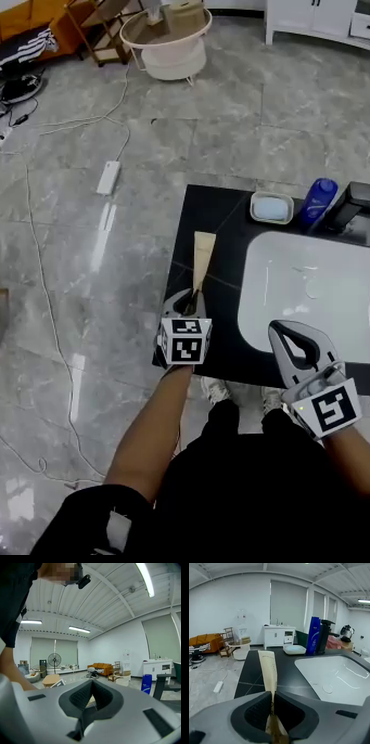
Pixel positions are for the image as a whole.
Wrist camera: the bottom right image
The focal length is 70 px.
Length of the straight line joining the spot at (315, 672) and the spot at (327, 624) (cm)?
28.3
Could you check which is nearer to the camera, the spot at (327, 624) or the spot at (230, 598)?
spot at (327, 624)
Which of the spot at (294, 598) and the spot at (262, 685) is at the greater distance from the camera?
spot at (294, 598)
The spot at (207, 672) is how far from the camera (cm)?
111.7
